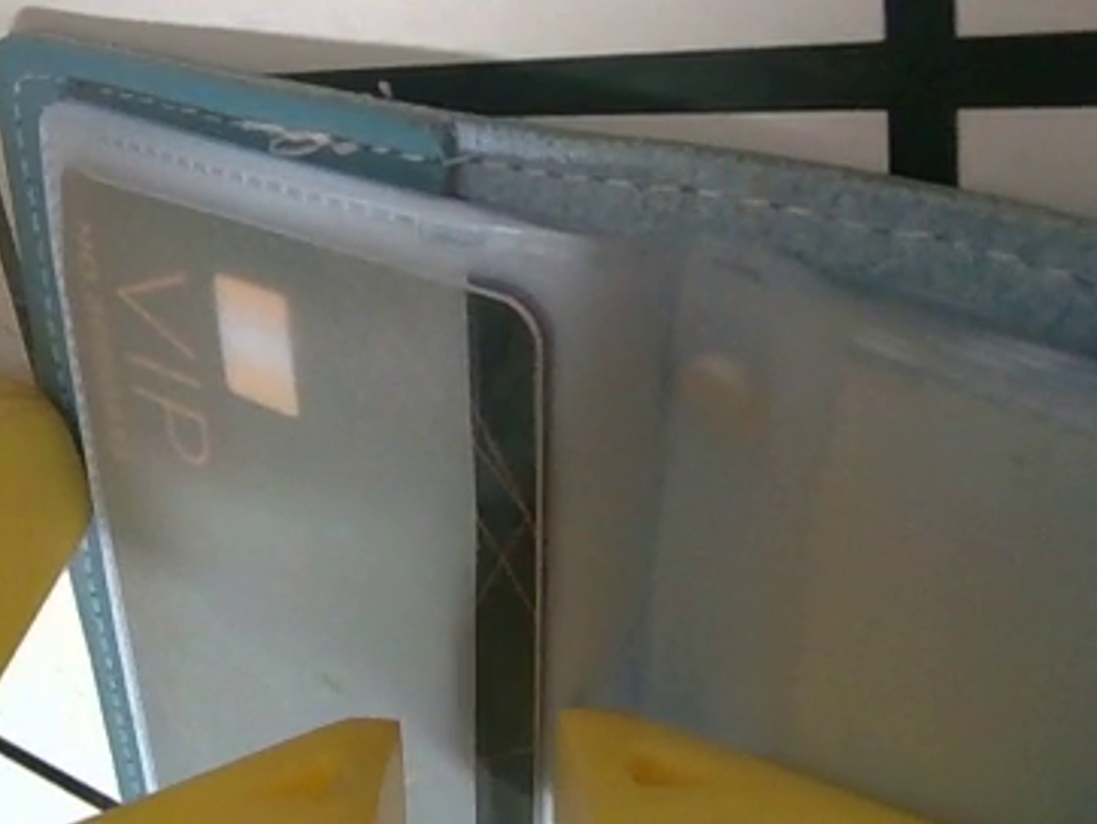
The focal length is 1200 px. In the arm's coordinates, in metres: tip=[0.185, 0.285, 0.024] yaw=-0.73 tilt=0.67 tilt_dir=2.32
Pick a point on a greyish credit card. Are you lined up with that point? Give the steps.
Greyish credit card: pixel (286, 474)
Where the gripper would land if lowered straight down: (498, 755)
Error right in the picture ~ -0.021 m
Error up in the picture ~ 0.019 m
Picture right, in the arm's axes = (cos(yaw), sin(yaw)) = (cos(-0.73), sin(-0.73)) = (0.745, -0.667)
Picture up, in the arm's axes = (-sin(yaw), cos(yaw)) = (0.667, 0.745)
Move = error right * picture right + error up * picture up = -0.021 * (0.745, -0.667) + 0.019 * (0.667, 0.745) = (-0.003, 0.028) m
Goal = tip + move = (0.185, 0.285) + (-0.003, 0.028) = (0.182, 0.313) m
Distance to move = sqrt((-0.003)**2 + 0.028**2) = 0.028 m
Lined up (within 0.02 m)? 0.028 >= 0.02, so no
